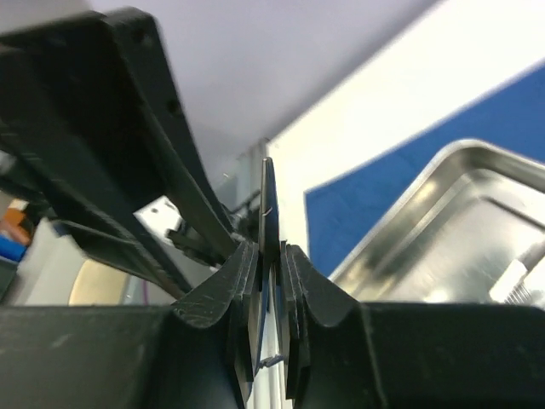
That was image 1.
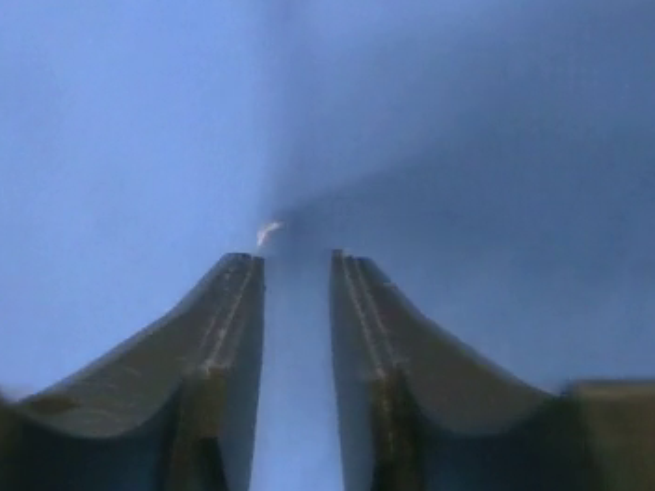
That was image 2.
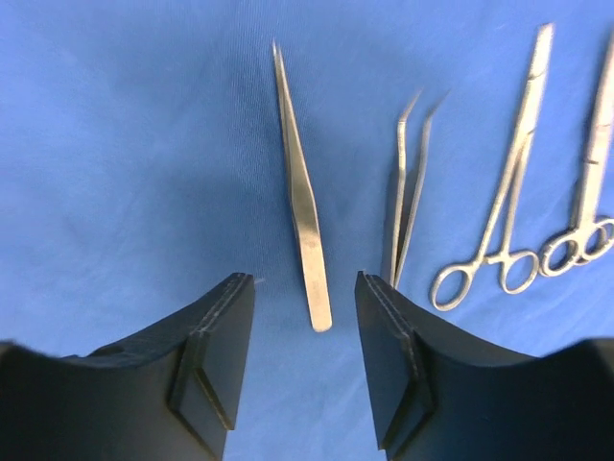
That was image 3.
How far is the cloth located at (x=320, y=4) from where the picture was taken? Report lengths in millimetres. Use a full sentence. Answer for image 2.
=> Measured from the camera, the cloth located at (x=320, y=4) is 149 mm away.
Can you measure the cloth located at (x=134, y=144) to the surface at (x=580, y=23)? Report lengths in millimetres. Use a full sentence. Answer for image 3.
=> The straight-line distance between the cloth located at (x=134, y=144) and the surface at (x=580, y=23) is 185 mm.
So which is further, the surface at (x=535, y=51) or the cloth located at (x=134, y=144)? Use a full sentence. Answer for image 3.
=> Of the surface at (x=535, y=51) and the cloth located at (x=134, y=144), the camera is farther from the surface at (x=535, y=51).
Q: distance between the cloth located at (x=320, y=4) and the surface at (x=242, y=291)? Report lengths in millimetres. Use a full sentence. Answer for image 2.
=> The actual distance between the cloth located at (x=320, y=4) and the surface at (x=242, y=291) is close to 67 mm.
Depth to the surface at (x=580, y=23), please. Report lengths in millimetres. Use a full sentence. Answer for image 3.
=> Relative to the camera, the surface at (x=580, y=23) sits at a depth of 157 mm.
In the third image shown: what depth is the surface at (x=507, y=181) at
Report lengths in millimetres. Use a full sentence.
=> The distance between the camera and the surface at (x=507, y=181) comes out to 182 mm.
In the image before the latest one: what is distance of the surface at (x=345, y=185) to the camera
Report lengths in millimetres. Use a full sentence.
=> The camera sees the surface at (x=345, y=185) at a depth of 162 mm.
